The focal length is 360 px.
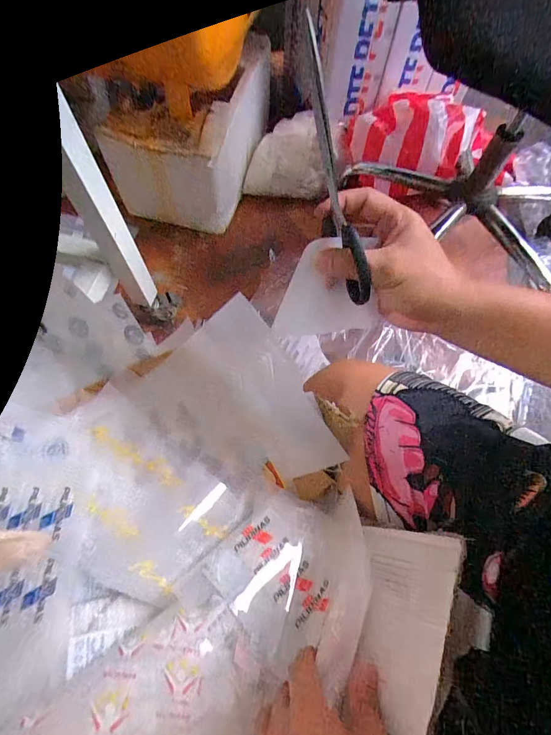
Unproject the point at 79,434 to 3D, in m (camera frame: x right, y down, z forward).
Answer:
(-0.232, 0.079, 0.427)

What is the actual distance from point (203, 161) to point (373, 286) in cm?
62.8

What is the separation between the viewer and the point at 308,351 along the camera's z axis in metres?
0.33

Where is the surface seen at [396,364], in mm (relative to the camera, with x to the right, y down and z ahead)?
(263, -6, 789)

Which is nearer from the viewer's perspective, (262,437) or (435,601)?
(435,601)

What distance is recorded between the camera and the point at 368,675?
0.27 metres

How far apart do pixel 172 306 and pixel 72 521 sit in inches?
20.39

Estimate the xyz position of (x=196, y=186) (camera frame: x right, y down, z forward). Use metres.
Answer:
(-0.177, -0.404, 0.811)

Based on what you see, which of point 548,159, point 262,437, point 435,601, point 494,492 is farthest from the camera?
point 548,159

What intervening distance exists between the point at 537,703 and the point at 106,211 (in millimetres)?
706

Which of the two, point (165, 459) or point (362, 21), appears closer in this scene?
point (165, 459)

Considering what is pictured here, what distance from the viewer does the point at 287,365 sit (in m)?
0.35

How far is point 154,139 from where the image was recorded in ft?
2.41

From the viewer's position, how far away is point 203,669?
0.31m

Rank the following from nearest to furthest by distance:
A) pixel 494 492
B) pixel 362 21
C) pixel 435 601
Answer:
pixel 435 601
pixel 494 492
pixel 362 21

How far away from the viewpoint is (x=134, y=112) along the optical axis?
2.311 feet

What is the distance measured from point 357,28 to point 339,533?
0.94 metres

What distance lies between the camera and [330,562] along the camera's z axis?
0.39 m

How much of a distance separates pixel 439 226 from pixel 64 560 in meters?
0.91

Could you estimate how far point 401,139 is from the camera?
3.033 feet

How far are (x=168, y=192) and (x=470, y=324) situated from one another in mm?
782

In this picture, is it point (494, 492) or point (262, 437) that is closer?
point (494, 492)

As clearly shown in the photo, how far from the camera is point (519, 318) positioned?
0.928 ft
